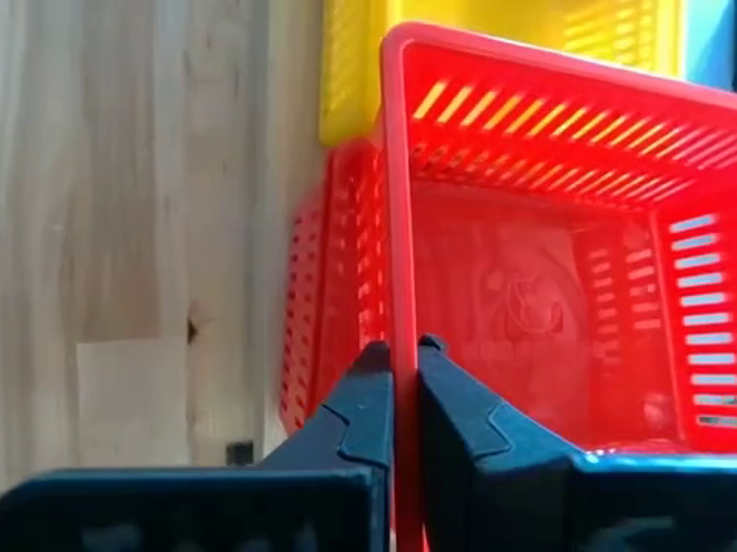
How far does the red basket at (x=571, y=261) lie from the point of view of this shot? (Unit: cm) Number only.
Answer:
21.3
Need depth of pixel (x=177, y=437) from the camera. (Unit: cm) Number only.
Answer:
22.7
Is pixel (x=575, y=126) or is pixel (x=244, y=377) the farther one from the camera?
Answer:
pixel (x=244, y=377)
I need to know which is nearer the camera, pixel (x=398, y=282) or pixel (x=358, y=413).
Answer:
pixel (x=358, y=413)
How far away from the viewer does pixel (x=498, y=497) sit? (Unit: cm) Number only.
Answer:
5.5
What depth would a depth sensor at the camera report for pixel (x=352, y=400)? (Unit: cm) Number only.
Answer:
7.6
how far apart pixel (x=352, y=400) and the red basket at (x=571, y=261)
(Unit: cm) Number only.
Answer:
16.5
